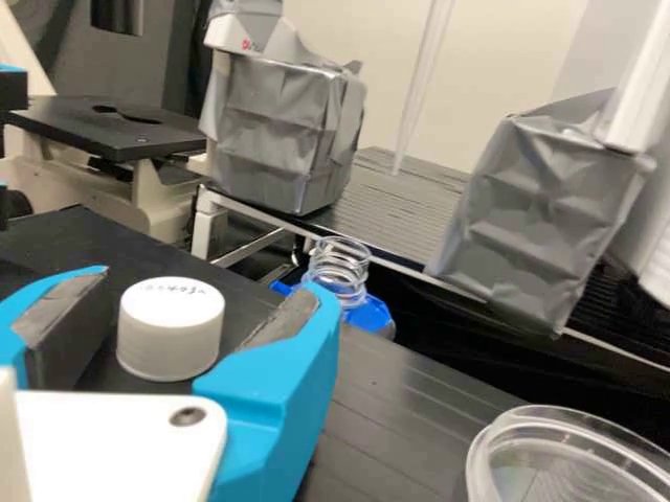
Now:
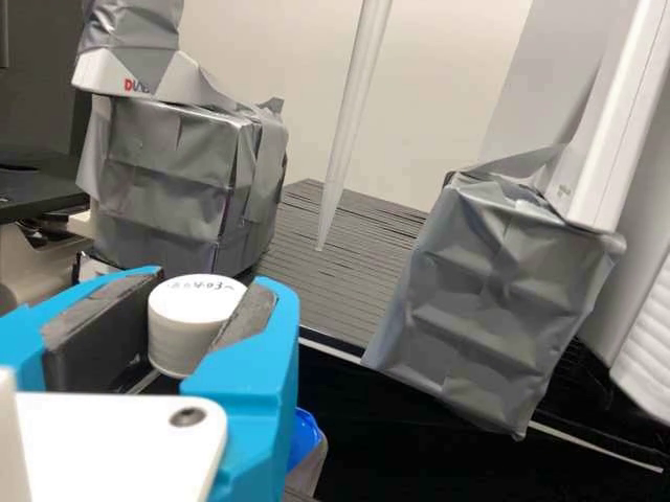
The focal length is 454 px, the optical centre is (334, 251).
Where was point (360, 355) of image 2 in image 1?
[421, 270]
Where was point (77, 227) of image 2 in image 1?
[195, 166]
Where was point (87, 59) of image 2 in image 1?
[217, 23]
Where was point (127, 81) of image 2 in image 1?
[244, 41]
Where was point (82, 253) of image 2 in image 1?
[200, 186]
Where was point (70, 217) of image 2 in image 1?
[190, 158]
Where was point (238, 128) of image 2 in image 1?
[330, 78]
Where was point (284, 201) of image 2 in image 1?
[356, 161]
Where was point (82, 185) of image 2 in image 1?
[203, 129]
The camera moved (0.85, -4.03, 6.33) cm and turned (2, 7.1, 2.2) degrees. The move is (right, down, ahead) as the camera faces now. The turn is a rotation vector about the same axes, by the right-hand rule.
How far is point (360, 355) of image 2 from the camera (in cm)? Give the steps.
Match in image 1: (421, 270)
Lens distortion: small
Without the rotation = (421, 270) rotated by (-2, -7.1, -2.2) degrees = (365, 283)
Parallax in y = 283 - 355 = -72 px
Pixels from centre = 283 - 251 = 32 px
Depth = (focal length × move down - pixels from centre × move ahead) / parallax = (454 × (-4.03) - 32 × 6.33) / (-72) = (-1829.62 - 202.56) / (-72) = -2032.18 / (-72) = 28.2 cm
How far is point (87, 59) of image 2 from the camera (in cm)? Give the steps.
Match in image 1: (217, 23)
Lens distortion: small
Without the rotation = (217, 23) rotated by (-2, -7.1, -2.2) degrees = (149, 39)
Parallax in x = 149 - 87 = 62 px
Pixels from centre = 149 - 334 = -185 px
Depth = (focal length × move right - pixels from centre × move ahead) / parallax = (454 × 0.85 - (-185) × 6.33) / 62 = (385.9 - (-1171.05)) / 62 = 1556.95 / 62 = 25.1 cm
